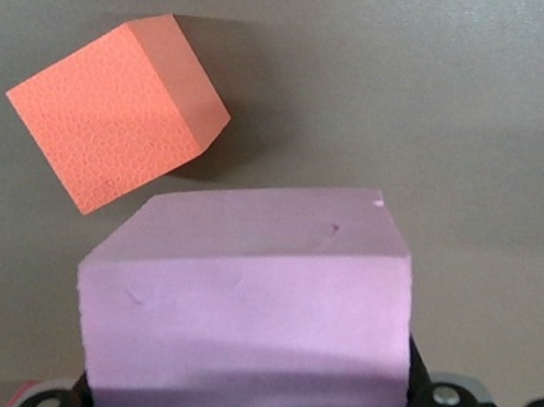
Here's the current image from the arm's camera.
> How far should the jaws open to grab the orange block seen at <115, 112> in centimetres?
It's about 8.0 cm across.
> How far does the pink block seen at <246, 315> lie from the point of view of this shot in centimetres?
The pink block seen at <246, 315> sits about 11.6 cm away.
